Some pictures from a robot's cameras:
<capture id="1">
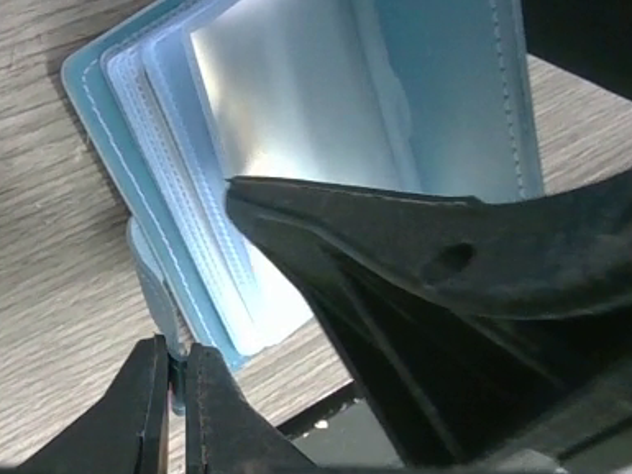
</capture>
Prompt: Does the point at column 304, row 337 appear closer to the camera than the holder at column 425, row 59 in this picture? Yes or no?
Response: no

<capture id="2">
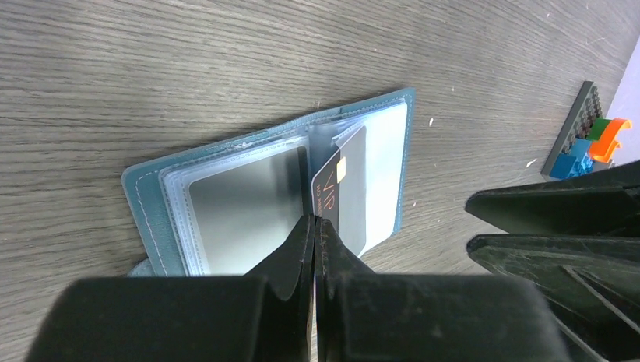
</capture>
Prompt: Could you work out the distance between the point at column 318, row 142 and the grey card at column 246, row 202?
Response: approx. 0.043 meters

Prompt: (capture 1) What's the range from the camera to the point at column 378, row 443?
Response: approx. 0.277 meters

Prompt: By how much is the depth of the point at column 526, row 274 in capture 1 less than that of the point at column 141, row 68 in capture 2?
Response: 0.023 meters

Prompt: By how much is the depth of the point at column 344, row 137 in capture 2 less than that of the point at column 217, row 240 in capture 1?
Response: 0.028 meters

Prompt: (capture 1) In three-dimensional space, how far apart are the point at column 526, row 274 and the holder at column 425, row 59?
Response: approx. 0.112 meters

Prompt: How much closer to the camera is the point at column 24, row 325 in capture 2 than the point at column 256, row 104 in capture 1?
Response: 0.070 meters

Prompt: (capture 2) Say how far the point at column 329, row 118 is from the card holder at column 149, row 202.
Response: approx. 0.090 meters

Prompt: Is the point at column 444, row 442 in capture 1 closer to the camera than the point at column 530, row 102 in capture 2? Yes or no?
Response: yes

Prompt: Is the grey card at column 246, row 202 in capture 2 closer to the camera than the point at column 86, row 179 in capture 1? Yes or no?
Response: yes

